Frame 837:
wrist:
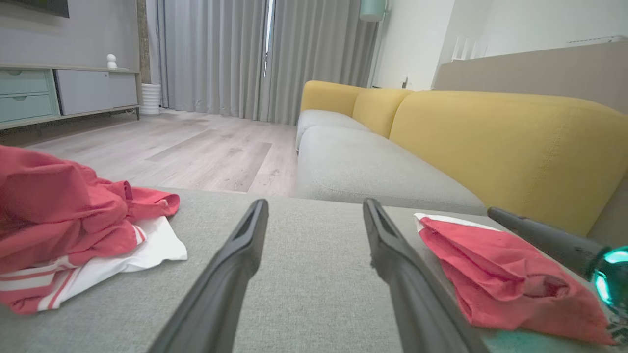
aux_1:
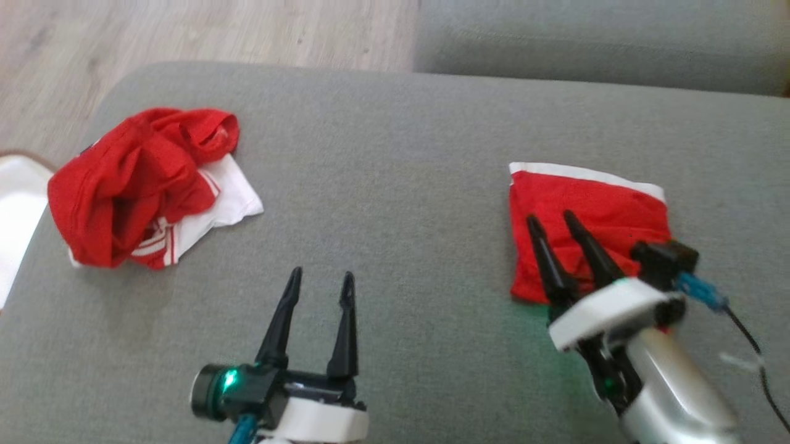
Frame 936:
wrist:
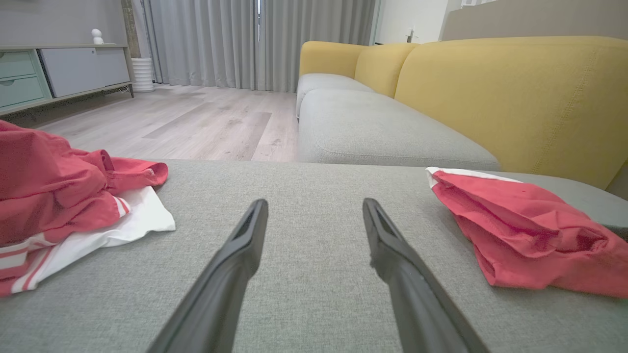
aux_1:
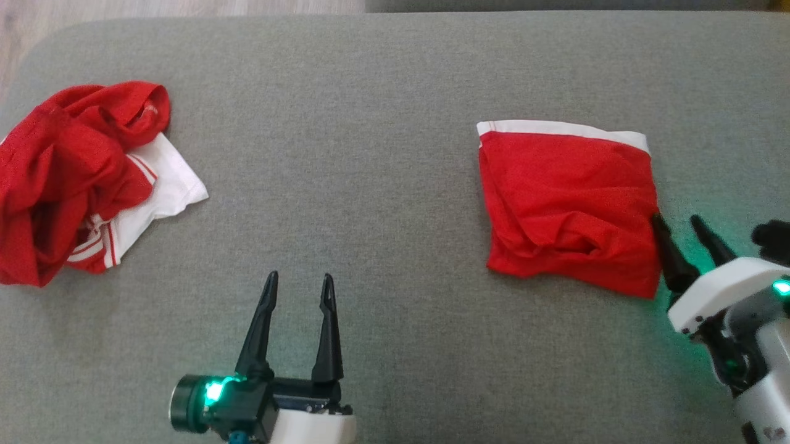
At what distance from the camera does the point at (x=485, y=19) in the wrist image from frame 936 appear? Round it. The camera is separated from the point at (x=485, y=19) in the wrist image from frame 936 by 1.2 m.
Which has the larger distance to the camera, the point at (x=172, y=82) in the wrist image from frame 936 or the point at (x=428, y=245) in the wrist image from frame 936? When the point at (x=172, y=82) in the wrist image from frame 936 and the point at (x=428, y=245) in the wrist image from frame 936 are compared by camera distance, the farther is the point at (x=172, y=82) in the wrist image from frame 936.
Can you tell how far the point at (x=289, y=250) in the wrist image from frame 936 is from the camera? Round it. Seen from the camera, the point at (x=289, y=250) in the wrist image from frame 936 lies at a depth of 0.2 m.
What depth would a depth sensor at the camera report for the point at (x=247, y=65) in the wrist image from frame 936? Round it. The distance between the lens and the point at (x=247, y=65) in the wrist image from frame 936 is 3.3 m.
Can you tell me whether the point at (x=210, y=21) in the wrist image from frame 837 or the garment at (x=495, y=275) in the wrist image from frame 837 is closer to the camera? Comparing the point at (x=210, y=21) in the wrist image from frame 837 and the garment at (x=495, y=275) in the wrist image from frame 837, the smaller distance from the camera belongs to the garment at (x=495, y=275) in the wrist image from frame 837.
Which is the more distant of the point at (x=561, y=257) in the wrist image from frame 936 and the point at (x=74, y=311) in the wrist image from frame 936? Between the point at (x=74, y=311) in the wrist image from frame 936 and the point at (x=561, y=257) in the wrist image from frame 936, the one that lies farther from the camera is the point at (x=561, y=257) in the wrist image from frame 936.
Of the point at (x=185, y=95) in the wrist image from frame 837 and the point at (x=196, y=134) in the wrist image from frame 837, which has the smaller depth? In the depth comparison of the point at (x=185, y=95) in the wrist image from frame 837 and the point at (x=196, y=134) in the wrist image from frame 837, the closer one is the point at (x=196, y=134) in the wrist image from frame 837.
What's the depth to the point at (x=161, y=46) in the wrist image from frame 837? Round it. The point at (x=161, y=46) in the wrist image from frame 837 appears at a camera distance of 3.2 m.
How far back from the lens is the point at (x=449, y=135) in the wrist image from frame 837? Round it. The depth of the point at (x=449, y=135) in the wrist image from frame 837 is 1.0 m.
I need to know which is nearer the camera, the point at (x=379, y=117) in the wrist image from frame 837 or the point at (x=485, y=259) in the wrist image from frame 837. Between the point at (x=379, y=117) in the wrist image from frame 837 and the point at (x=485, y=259) in the wrist image from frame 837, the one more in the foreground is the point at (x=485, y=259) in the wrist image from frame 837.
